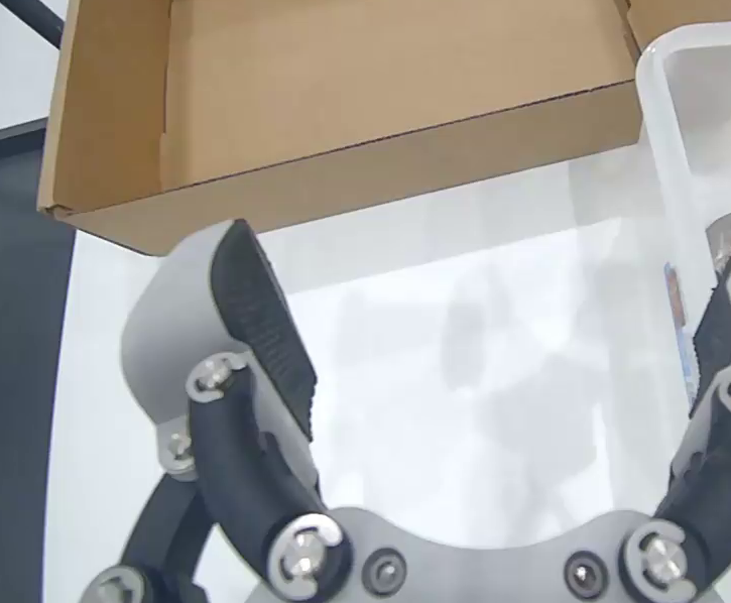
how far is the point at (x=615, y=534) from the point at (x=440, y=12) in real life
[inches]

Around 11.9 inches.

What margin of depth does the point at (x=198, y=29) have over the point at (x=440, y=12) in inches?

Looks like 1.9 inches.

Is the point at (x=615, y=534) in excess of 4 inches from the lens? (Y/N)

N.

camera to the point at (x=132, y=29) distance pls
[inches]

The point at (x=132, y=29) sits about 11.7 inches away.

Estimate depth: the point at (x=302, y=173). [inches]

I'd say 8.9 inches.

